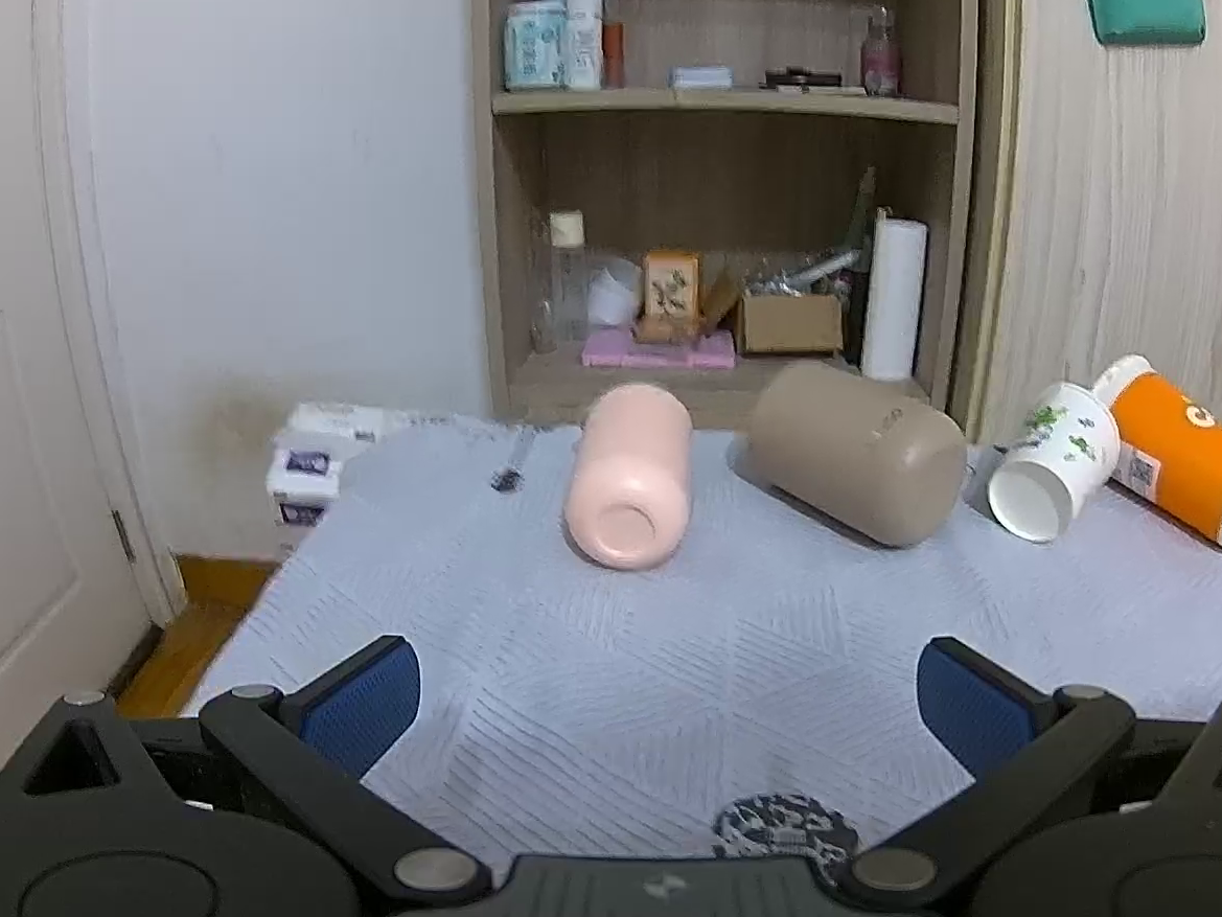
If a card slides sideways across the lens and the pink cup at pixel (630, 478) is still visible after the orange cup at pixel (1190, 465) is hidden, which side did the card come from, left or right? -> right
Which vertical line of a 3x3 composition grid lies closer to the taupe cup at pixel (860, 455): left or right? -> right
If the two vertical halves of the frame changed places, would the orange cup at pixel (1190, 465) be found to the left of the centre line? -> yes
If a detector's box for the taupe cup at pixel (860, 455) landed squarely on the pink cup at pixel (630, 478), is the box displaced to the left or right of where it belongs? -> left
